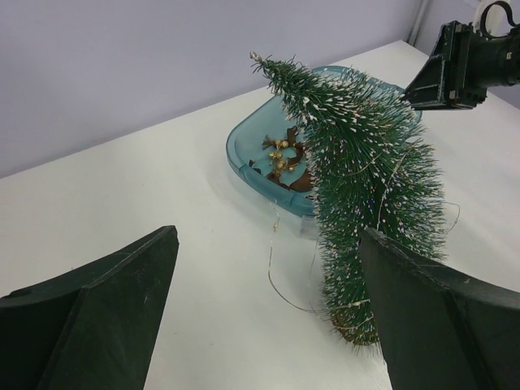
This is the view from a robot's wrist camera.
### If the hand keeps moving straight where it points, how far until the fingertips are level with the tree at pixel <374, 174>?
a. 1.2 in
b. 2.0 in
b

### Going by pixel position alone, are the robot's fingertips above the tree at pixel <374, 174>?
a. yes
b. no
b

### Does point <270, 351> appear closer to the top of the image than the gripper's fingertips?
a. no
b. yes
a

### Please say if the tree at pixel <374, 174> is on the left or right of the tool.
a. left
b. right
b

